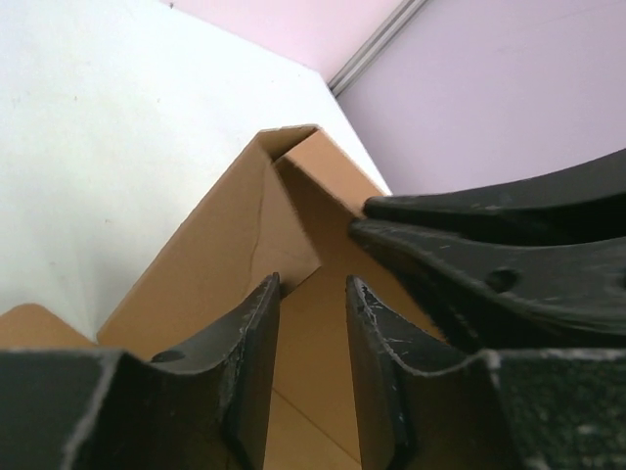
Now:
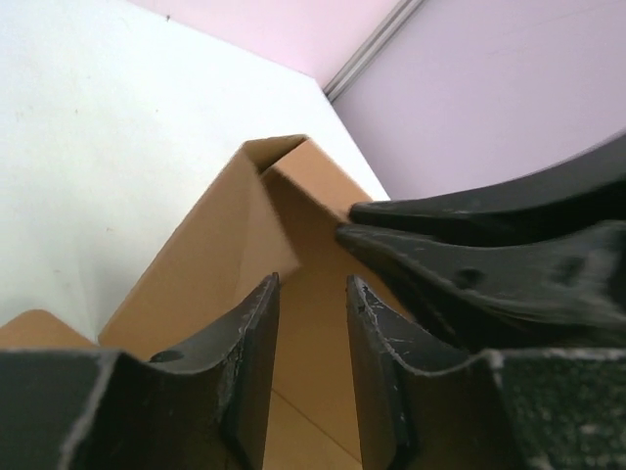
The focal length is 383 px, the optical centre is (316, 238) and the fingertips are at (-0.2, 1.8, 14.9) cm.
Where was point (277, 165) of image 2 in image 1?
[289, 155]
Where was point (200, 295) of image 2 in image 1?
[204, 292]
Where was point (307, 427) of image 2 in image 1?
[309, 428]
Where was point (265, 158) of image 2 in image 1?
[277, 148]
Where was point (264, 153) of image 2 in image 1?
[277, 143]
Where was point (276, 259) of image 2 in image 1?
[293, 257]
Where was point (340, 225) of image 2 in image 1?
[355, 220]
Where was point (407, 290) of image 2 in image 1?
[427, 290]
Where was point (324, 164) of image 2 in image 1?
[336, 157]
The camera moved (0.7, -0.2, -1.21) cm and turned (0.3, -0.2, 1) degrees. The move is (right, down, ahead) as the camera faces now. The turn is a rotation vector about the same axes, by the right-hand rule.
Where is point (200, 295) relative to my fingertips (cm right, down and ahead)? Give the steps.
Match in image 1: (204, 292)
Lens distortion: small
Without the rotation = (204, 292) rotated by (-0.3, 0.2, -1) degrees = (206, 296)
Disparity in x = 206 - 200 = 6 px, too small to triangulate
Estimated depth ≈ 19.9 cm
Right of the camera = (x - centre x) * depth / focal length = (200 - 316) * 19.9 / 383 = -6.0 cm
Down from the camera = (y - centre y) * depth / focal length = (295 - 238) * 19.9 / 383 = 3.0 cm
From the fingertips = (right, down, depth) - fingertips = (-6.0, 3.0, 19.9) - (-0.2, 1.8, 14.9) = (-5.8, 1.2, 5.0) cm
Would the fingertips close on that exact spot? no
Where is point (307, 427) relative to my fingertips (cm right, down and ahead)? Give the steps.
Match in image 1: (309, 428)
Lens distortion: small
Without the rotation = (309, 428) rotated by (-0.3, 0.2, -1) degrees = (314, 431)
Disparity in x = 314 - 307 = 7 px, too small to triangulate
Estimated depth ≈ 31.9 cm
Right of the camera ≈ -0.7 cm
Down from the camera ≈ 15.9 cm
From the fingertips = (right, down, depth) - fingertips = (-0.7, 15.9, 31.9) - (-0.2, 1.8, 14.9) = (-0.5, 14.1, 17.0) cm
Would the fingertips close on that exact spot? no
